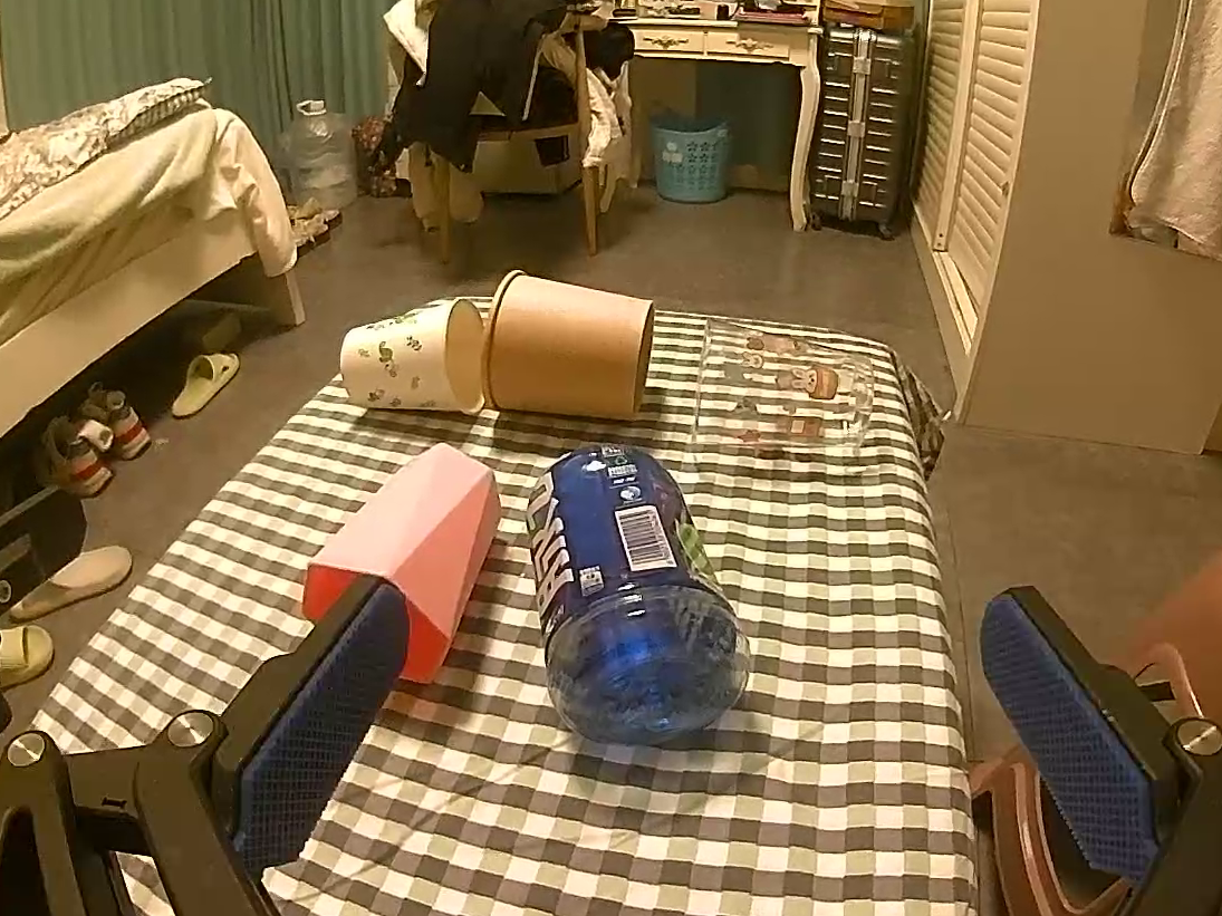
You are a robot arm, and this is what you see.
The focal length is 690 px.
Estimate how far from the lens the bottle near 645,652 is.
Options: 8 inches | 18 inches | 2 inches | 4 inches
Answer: 8 inches
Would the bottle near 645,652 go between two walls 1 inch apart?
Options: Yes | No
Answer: No
